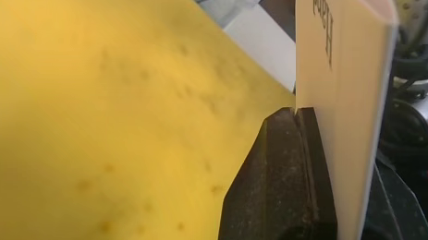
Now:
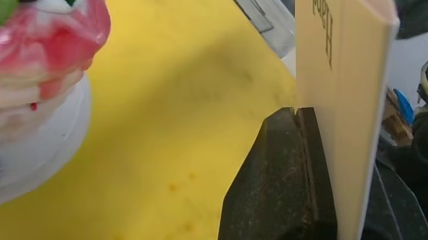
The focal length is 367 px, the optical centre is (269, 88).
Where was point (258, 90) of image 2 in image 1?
[195, 64]
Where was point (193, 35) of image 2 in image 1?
[111, 8]
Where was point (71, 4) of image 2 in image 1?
out of view
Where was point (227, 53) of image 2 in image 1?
[156, 26]
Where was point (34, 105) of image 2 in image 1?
out of view
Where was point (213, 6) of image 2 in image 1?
out of view
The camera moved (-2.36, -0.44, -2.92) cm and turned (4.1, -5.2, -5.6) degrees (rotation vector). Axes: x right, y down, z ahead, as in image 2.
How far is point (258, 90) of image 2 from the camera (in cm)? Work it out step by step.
Same point in image 1: (195, 64)
Lens distortion: small
With the camera's turn undone = (195, 64) rotated by (-4.1, 5.2, 5.6) degrees = (231, 85)
Shift in x = 231 - 258 = -27 px
Pixels from centre = 231 - 269 = -38 px
Depth = (focal length · move right - pixels from centre · move ahead) / shift = (367 · (-2.36) - (-38) · (-2.92)) / (-27) = (-866.12 - 110.96) / (-27) = -977.08 / (-27) = 36.2 cm
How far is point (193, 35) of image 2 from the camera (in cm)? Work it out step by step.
Same point in image 1: (111, 8)
Lens distortion: small
With the camera's turn undone = (111, 8) rotated by (-4.1, 5.2, 5.6) degrees = (158, 25)
Shift in x = 158 - 193 = -35 px
Pixels from centre = 158 - 269 = -111 px
Depth = (focal length · move right - pixels from centre · move ahead) / shift = (367 · (-2.36) - (-111) · (-2.92)) / (-35) = (-866.12 - 324.12) / (-35) = -1190.24 / (-35) = 34.0 cm
